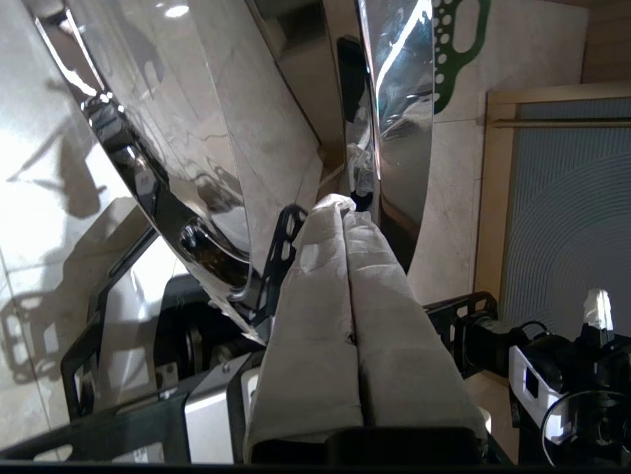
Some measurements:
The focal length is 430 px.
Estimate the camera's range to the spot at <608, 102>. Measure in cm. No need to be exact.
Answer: The camera is 117 cm from the spot at <608, 102>.
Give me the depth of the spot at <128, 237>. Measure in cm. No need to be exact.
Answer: I'd estimate 92 cm.
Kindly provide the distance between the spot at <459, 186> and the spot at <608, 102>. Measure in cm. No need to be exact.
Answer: 47 cm or so.
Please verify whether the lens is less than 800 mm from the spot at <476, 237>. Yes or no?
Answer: no
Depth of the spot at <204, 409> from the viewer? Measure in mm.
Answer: Its depth is about 486 mm.
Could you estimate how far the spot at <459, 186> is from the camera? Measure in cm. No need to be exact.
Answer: It's about 149 cm away.
